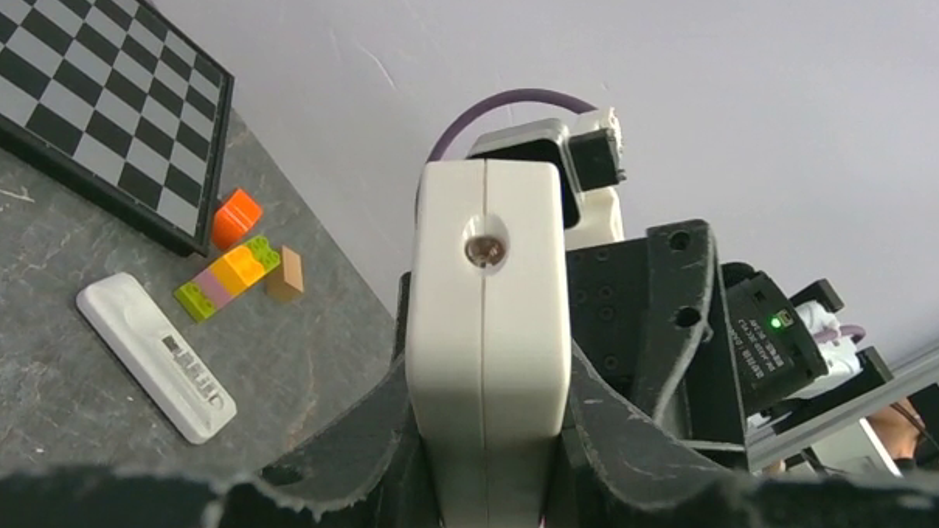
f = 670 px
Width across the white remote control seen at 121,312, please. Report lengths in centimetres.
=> Close to 3.9 centimetres.
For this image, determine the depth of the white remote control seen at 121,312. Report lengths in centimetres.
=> 45.5 centimetres from the camera.
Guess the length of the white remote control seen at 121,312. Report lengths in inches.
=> I'd put the white remote control seen at 121,312 at 5.1 inches.
